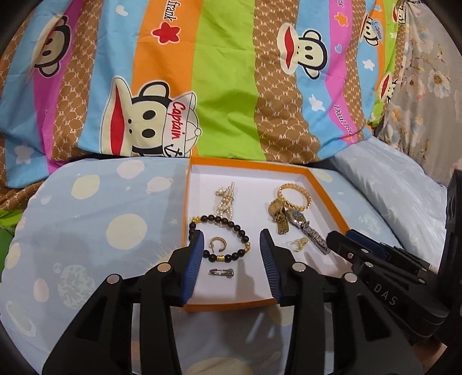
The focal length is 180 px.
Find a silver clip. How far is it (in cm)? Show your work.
Location: (221, 273)
Edges: (209, 269), (234, 274)
Apparent size = √((234 - 209)² + (274 - 269)²) = 25 px
Actual size ≈ 2.4 cm
Distance from the camera = focal length × actual size / apparent size = 180 × 2.4 / 25 = 17.3 cm
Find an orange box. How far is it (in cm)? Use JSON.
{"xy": [328, 202], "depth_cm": 24.5}
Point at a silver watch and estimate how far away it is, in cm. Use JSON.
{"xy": [306, 228], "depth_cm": 22.2}
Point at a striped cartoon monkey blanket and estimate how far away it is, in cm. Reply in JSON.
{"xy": [202, 86], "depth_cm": 33.1}
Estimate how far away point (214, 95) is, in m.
0.342
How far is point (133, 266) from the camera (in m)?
0.145
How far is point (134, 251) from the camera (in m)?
0.158
